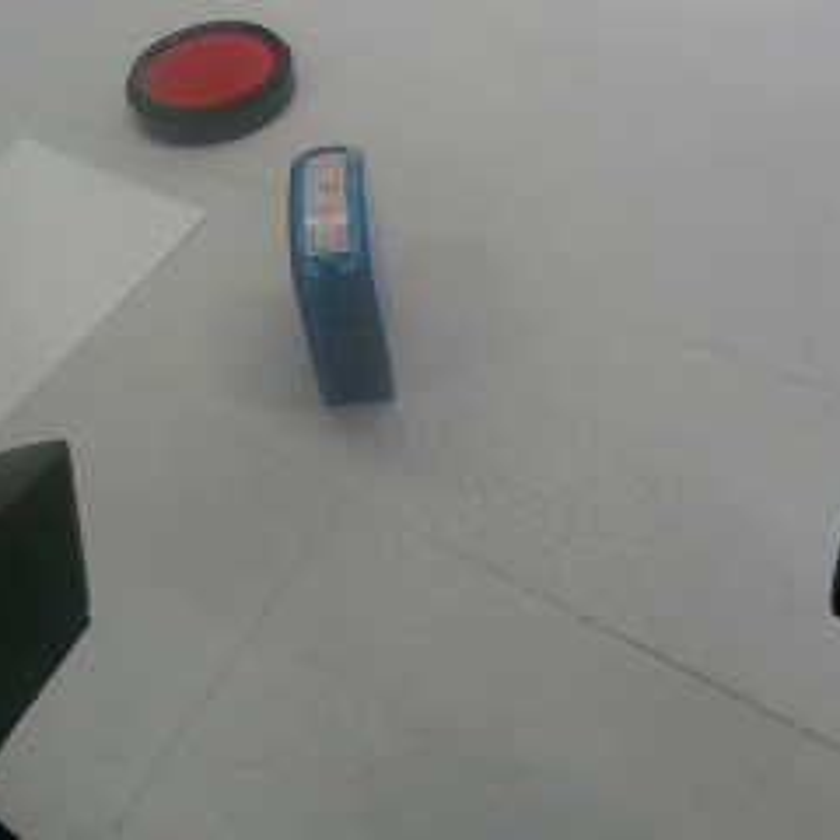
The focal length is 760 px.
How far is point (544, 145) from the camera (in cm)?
27.9
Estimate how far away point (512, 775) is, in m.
0.165
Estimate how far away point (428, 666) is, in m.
0.180
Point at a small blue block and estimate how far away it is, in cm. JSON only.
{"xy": [341, 274], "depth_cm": 18.3}
